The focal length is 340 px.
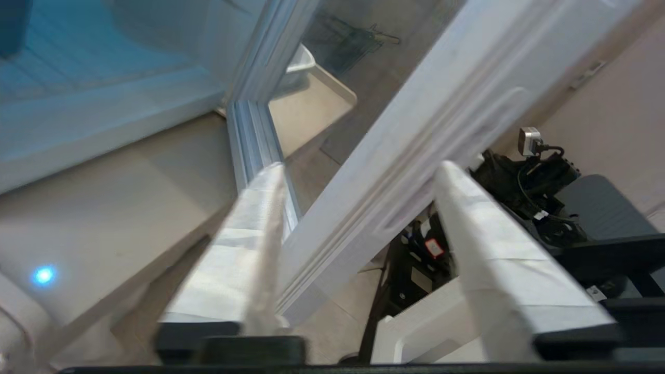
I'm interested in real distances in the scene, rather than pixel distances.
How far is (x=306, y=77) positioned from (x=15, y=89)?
2.158ft

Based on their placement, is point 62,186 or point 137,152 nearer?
point 62,186

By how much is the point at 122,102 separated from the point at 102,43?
0.12 metres

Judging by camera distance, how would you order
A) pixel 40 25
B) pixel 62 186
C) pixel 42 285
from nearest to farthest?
pixel 42 285 < pixel 62 186 < pixel 40 25

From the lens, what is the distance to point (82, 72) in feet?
1.30

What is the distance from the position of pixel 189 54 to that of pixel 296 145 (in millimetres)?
233

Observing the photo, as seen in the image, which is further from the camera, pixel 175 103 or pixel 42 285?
pixel 175 103

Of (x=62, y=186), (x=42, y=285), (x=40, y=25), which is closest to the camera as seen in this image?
(x=42, y=285)

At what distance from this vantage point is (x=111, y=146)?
0.38 m

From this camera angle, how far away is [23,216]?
30.6 centimetres

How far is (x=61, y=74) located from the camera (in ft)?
1.24

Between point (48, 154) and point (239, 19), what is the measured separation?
29.1cm

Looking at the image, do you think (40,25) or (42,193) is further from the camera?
(40,25)

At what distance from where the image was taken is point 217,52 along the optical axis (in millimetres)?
500

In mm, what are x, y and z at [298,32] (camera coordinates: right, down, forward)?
(-44, -215, 454)

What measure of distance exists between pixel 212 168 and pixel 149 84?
137mm

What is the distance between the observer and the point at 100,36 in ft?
1.52

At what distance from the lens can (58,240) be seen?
1.009 feet

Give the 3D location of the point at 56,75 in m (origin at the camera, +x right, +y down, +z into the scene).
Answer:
(-0.305, -0.129, 0.372)

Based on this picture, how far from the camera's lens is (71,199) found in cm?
34.0

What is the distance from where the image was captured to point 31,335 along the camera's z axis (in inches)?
9.45

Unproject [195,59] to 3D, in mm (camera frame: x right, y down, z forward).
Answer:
(-210, -202, 516)

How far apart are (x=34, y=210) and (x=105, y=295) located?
108mm
